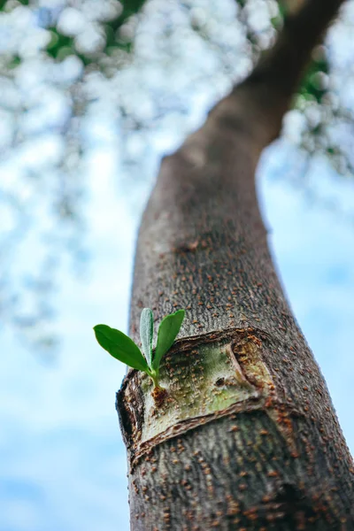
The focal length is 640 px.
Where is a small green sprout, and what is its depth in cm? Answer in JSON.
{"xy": [146, 335], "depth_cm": 30.7}
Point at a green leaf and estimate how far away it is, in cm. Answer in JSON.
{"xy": [147, 334], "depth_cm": 30.8}
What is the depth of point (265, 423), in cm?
27.3
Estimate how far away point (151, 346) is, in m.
0.305
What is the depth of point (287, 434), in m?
0.269
